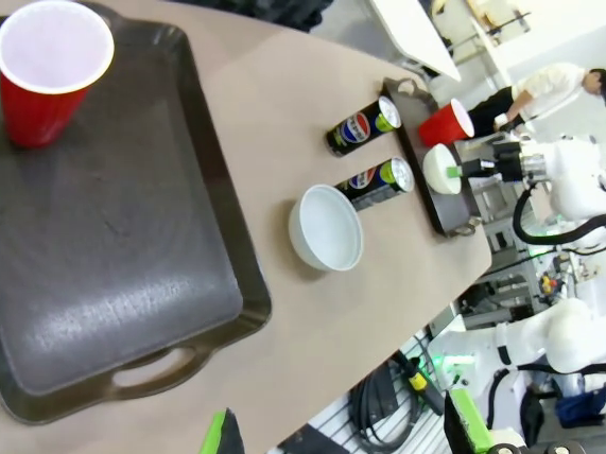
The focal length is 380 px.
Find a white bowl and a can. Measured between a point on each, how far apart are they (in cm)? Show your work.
White bowl: at (325, 227), depth ~ 53.0 cm
Can: at (379, 119), depth ~ 54.0 cm
Gap across the image ~ 18.3 cm
Depth gap = 54.0 - 53.0 = 1.0 cm
Total distance = sqrt(gap across the image**2 + depth gap**2) = sqrt(18.3**2 + 1.0**2) = 18.3 cm
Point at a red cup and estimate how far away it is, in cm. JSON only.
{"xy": [449, 126], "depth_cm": 83.5}
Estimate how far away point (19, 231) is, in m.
0.256
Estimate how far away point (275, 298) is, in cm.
46.0
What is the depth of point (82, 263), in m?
0.296
